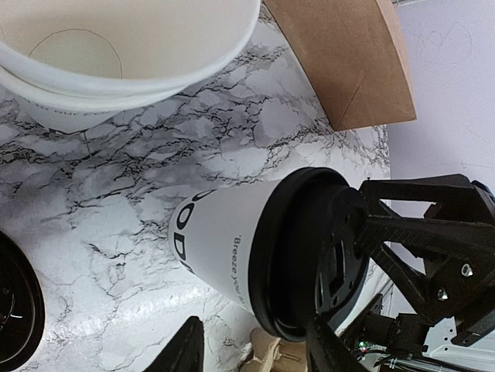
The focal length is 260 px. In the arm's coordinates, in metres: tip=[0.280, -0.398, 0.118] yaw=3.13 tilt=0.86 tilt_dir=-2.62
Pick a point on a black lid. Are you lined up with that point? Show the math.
Black lid: pixel (306, 269)
Spot straight below the gripper: (146, 265)
Error right in the picture: about 0.016 m
Error up in the picture: about 0.023 m
Picture right, in the arm's axes = (cos(yaw), sin(yaw)) = (cos(3.13), sin(3.13)) = (-1.000, 0.012)
Picture up, in the arm's axes = (-sin(yaw), cos(yaw)) = (-0.012, -1.000)
Move = error right * picture right + error up * picture up = 0.016 * (-1.000, 0.012) + 0.023 * (-0.012, -1.000) = (-0.016, -0.023) m
New position = tip + move = (0.280, -0.398) + (-0.016, -0.023) = (0.264, -0.421) m
Length of the move = sqrt((-0.016)^2 + (-0.023)^2) = 0.028 m
Lined up (within 0.02 m)? 0.028 >= 0.02, so no
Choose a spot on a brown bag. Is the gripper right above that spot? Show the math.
Brown bag: pixel (348, 43)
Spot straight below the gripper: (146, 265)
Error right in the picture: about 0.190 m
Error up in the picture: about 0.211 m
Picture right, in the arm's axes = (cos(yaw), sin(yaw)) = (cos(3.13), sin(3.13)) = (-1.000, 0.012)
Picture up, in the arm's axes = (-sin(yaw), cos(yaw)) = (-0.012, -1.000)
Move = error right * picture right + error up * picture up = 0.190 * (-1.000, 0.012) + 0.211 * (-0.012, -1.000) = (-0.193, -0.209) m
New position = tip + move = (0.280, -0.398) + (-0.193, -0.209) = (0.087, -0.607) m
Length of the move = sqrt((-0.193)^2 + (-0.209)^2) = 0.284 m
Lined up (within 0.02 m)? 0.284 >= 0.02, so no
